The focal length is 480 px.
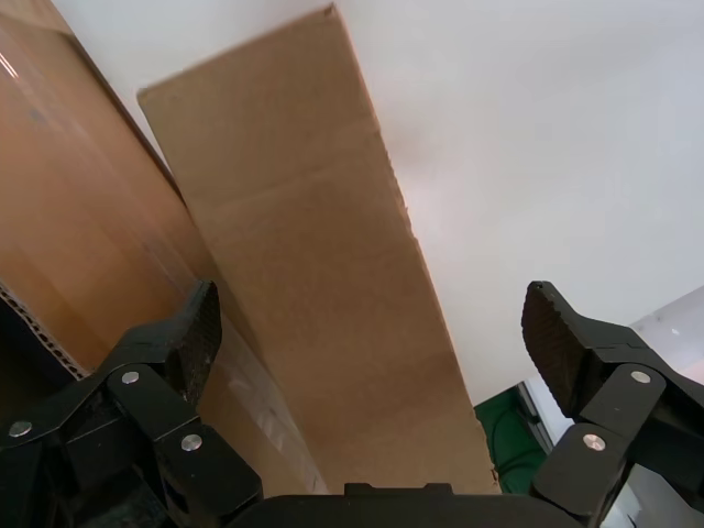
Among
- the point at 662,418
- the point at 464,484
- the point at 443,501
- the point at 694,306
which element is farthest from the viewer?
the point at 694,306

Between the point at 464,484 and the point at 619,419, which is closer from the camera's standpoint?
the point at 619,419

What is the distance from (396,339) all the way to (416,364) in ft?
0.035

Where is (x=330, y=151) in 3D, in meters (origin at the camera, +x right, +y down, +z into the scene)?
(-0.005, -0.027, 0.115)

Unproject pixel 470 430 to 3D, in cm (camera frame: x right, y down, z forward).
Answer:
(3.7, 5.2, 15.0)

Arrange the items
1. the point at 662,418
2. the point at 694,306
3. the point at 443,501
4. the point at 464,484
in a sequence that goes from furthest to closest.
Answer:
1. the point at 694,306
2. the point at 464,484
3. the point at 662,418
4. the point at 443,501

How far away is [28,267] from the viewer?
171mm

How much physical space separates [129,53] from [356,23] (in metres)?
0.131

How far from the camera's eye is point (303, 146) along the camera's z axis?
0.114 meters

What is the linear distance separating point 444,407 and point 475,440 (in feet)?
0.055

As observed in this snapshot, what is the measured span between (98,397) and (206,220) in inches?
1.90

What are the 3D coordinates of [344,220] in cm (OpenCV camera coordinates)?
(-0.2, -1.1, 12.2)

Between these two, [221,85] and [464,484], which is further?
[464,484]

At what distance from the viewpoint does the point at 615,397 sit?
0.326ft

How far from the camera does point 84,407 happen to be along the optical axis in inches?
3.95

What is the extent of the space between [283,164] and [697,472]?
0.363 ft

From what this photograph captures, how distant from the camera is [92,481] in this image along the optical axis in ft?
0.324

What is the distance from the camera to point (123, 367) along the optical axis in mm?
110

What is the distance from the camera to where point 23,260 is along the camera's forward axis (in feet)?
0.559

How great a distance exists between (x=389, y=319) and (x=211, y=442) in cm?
6.2

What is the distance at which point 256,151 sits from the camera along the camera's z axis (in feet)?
0.374

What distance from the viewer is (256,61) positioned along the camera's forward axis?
0.107m

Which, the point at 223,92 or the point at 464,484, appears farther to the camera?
the point at 464,484
